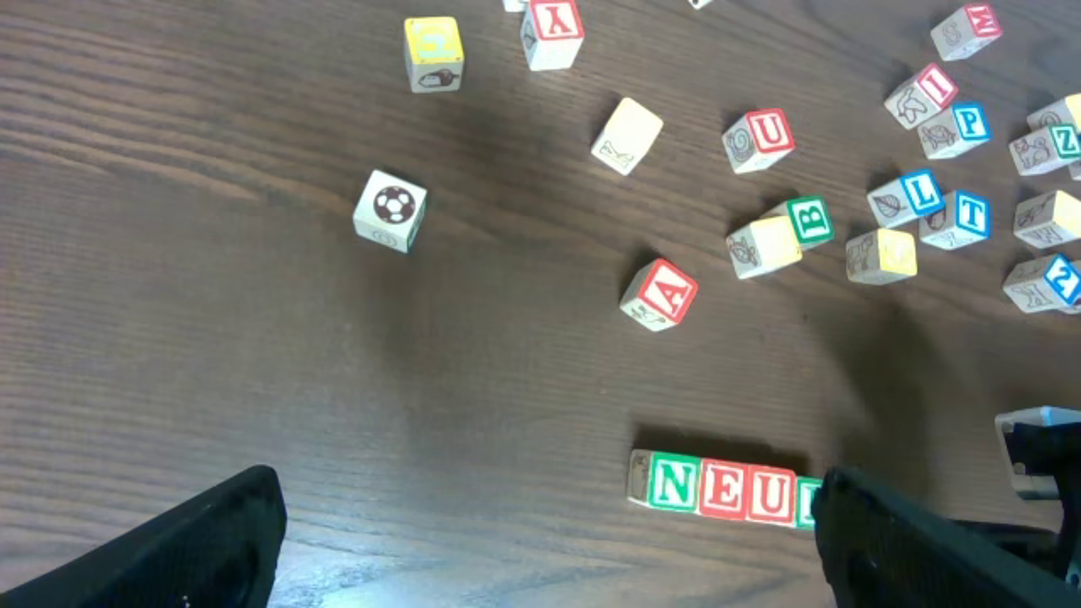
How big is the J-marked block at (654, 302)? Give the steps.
Real size ≈ 4.0 cm
Opposite edges: (640, 323), (678, 269)
Size in pixels = √((678 − 640)² + (323 − 269)²) = 66 px
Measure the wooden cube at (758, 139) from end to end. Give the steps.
Real size ≈ 3.8 cm
Opposite edges: (747, 113), (769, 166)
Size in pixels = √((769 − 747)² + (166 − 113)²) = 57 px
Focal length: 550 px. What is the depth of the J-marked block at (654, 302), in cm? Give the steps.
Depth = focal length × real size / size in pixels = 550 × 4.0 / 66 = 33.3 cm
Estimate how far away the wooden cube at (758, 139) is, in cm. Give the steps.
Depth = focal length × real size / size in pixels = 550 × 3.8 / 57 = 36.7 cm
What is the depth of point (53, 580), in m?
0.06
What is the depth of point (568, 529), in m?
0.31
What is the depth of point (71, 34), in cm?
29.8
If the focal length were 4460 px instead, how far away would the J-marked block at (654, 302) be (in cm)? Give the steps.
Depth = focal length × real size / size in pixels = 4460 × 4.0 / 66 = 270.3 cm
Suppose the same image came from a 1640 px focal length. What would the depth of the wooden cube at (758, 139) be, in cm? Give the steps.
Depth = focal length × real size / size in pixels = 1640 × 3.8 / 57 = 109.3 cm
